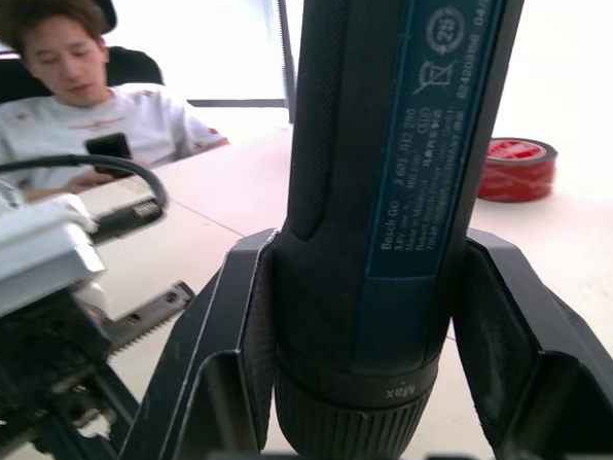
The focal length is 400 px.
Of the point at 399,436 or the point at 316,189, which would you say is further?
the point at 399,436

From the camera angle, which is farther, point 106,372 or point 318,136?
point 106,372

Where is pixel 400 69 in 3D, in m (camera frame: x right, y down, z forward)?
(0.014, -0.023, 0.057)

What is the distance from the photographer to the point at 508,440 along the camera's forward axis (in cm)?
6.3

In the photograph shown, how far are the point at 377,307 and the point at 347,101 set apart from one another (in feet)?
0.118

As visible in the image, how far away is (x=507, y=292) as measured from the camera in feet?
0.208

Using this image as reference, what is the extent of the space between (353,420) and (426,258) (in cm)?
4.1

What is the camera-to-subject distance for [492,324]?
0.066m

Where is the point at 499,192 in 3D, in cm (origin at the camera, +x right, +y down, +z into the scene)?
(23.3, -4.5, 47.0)

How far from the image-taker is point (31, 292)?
10.5 cm

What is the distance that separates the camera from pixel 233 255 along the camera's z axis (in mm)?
77

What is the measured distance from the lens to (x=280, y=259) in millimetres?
79

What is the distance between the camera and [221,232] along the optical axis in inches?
18.94

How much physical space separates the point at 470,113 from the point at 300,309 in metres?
0.046

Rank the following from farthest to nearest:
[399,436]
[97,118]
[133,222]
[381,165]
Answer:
[97,118] > [133,222] > [399,436] > [381,165]

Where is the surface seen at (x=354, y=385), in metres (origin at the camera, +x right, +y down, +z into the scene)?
(0.010, 0.032, 0.080)

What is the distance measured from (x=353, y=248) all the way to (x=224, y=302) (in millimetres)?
23

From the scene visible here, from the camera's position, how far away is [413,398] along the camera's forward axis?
0.280 feet

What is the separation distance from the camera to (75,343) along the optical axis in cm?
14.9

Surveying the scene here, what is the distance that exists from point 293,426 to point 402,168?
0.222ft

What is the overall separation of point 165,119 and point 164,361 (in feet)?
3.757

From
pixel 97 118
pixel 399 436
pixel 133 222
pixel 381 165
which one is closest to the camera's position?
pixel 381 165
